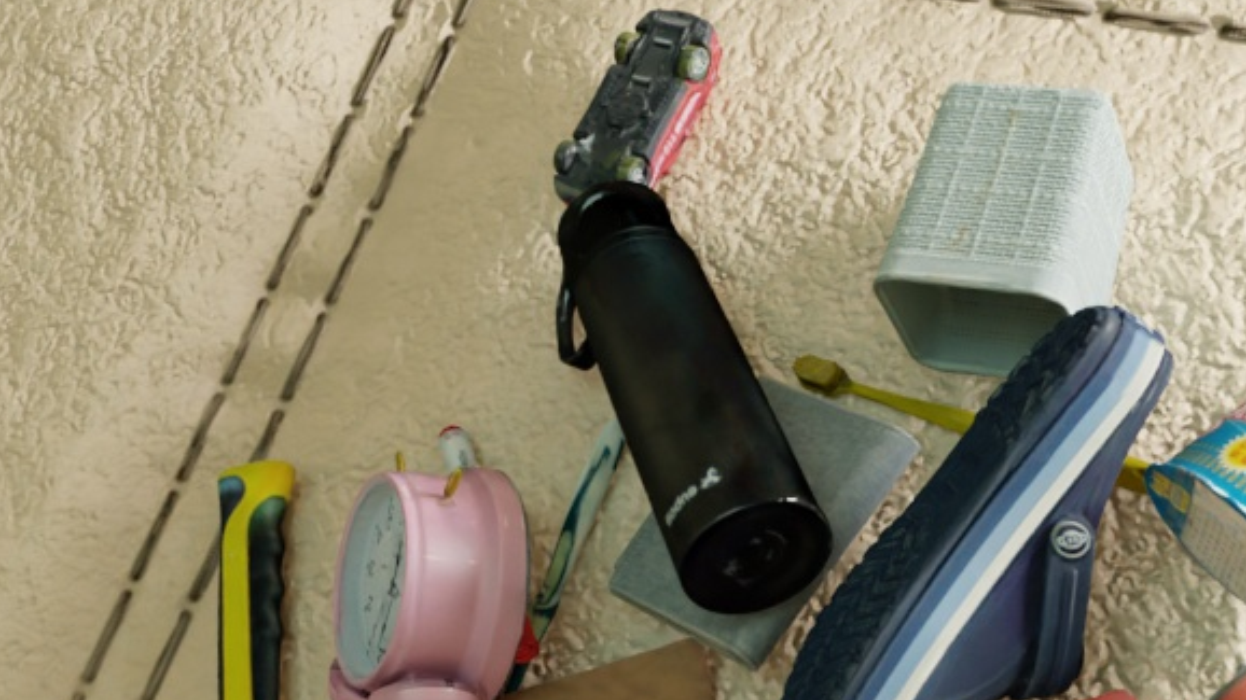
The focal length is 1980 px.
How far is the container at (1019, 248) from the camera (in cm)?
89.7
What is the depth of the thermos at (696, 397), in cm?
91.8
